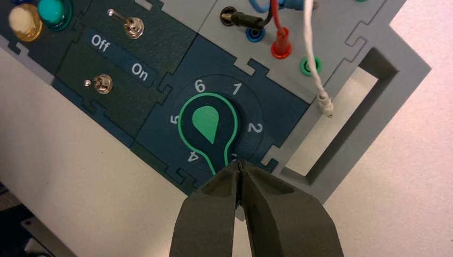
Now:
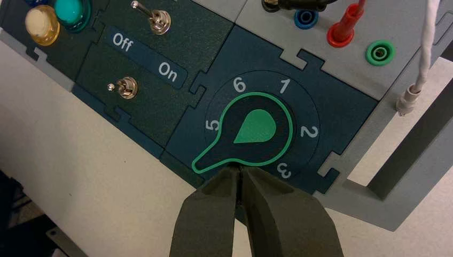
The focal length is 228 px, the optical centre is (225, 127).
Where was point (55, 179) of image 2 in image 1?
[32, 168]
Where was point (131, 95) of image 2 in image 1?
[106, 91]
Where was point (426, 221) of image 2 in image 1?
[361, 209]
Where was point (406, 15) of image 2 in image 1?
[331, 36]
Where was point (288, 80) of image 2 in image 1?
[239, 84]
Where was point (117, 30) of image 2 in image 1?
[95, 32]
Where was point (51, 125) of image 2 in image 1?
[30, 115]
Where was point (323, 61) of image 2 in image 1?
[268, 69]
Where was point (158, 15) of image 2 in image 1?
[132, 22]
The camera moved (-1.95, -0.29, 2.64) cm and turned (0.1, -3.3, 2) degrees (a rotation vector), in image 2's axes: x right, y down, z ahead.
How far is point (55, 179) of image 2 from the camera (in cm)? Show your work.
Same point in image 1: (32, 168)
Lens distortion: small
Corrected for the turn = (32, 168) rotated by (-0.1, 3.3, -2) degrees = (55, 173)
Disparity in y = 173 - 179 = -6 px, too small to triangulate
Depth ≈ 31.5 cm
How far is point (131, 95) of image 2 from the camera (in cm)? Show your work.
Same point in image 1: (106, 91)
Lens distortion: small
Corrected for the turn = (106, 91) rotated by (-0.1, 3.3, -2) degrees = (121, 96)
Disparity in x = 121 - 131 = -10 px
Pixels from centre = 121 - 225 = -104 px
Depth = (focal length × move right - pixels from centre × move ahead) / disparity = (228 × (-1.95) - (-104) × 2.64) / (-10) = (-444.6 - (-274.56)) / (-10) = -170.04 / (-10) = 17.0 cm
